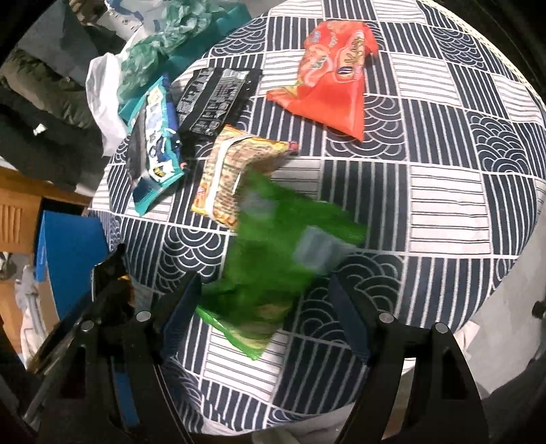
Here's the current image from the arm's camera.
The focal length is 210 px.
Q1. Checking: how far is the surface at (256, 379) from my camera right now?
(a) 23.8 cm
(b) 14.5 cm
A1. (b)

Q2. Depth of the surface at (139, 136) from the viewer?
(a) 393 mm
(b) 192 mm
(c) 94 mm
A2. (b)

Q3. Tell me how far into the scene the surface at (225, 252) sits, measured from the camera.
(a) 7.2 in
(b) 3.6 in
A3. (a)

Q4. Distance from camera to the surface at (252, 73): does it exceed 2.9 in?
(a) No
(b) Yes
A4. (b)

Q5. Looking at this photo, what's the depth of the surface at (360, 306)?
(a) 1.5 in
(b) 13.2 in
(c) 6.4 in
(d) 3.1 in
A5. (d)

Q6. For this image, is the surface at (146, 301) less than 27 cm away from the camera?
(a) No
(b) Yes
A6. (b)

